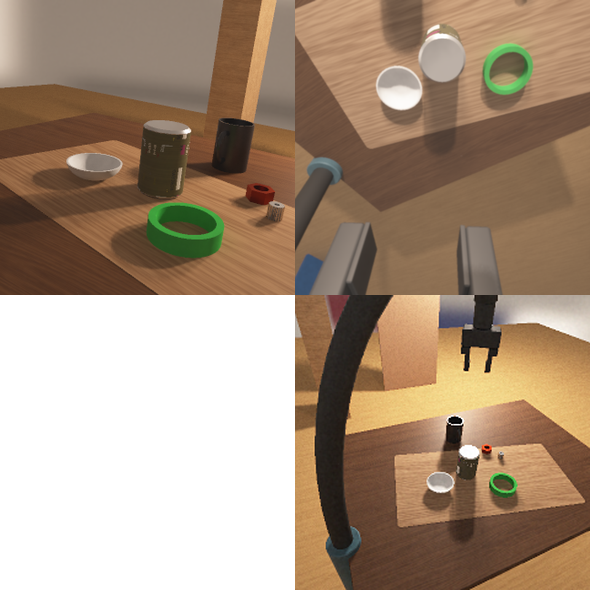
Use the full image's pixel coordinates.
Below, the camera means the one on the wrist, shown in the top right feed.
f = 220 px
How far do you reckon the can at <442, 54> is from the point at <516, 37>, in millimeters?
~181 millimeters

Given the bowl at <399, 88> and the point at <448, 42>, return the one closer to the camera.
the point at <448, 42>

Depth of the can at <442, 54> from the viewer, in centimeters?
~33.6 centimeters

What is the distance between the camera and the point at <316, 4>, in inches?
~15.3 inches

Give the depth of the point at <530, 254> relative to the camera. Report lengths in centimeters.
~234.1 centimeters

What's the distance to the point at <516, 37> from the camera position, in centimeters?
~42.4 centimeters

